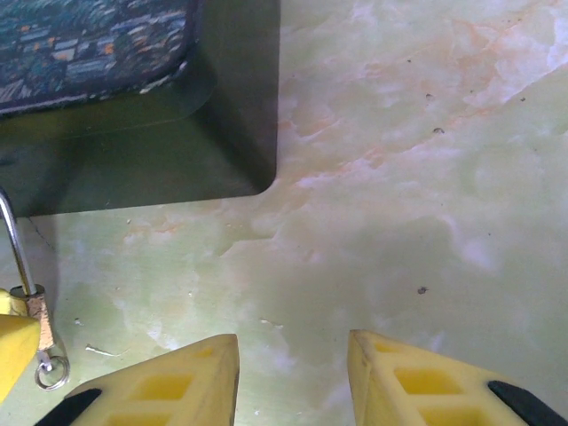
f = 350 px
Please determine how far apart the spot at pixel [508, 33] and the spot at pixel [380, 128] are. Measure in inches.

~2.9 in

please estimate depth for the spot at pixel [178, 50]
Measure in inches.

~3.5 in

Camera distance of the spot at pixel [20, 26] (inches)?

~4.5 in

What's the distance between the spot at pixel [20, 26] and the spot at pixel [178, 50] (inches)?

~2.7 in

distance from camera to the spot at pixel [508, 33] (inches)?

~6.3 in

What depth would a depth sensor at the camera report for the spot at pixel [380, 128] (inches)?

~6.4 in

distance from camera to the spot at pixel [422, 138] (inches)?

~6.1 in

The spot at pixel [76, 220] — depth (inches)?

~7.7 in

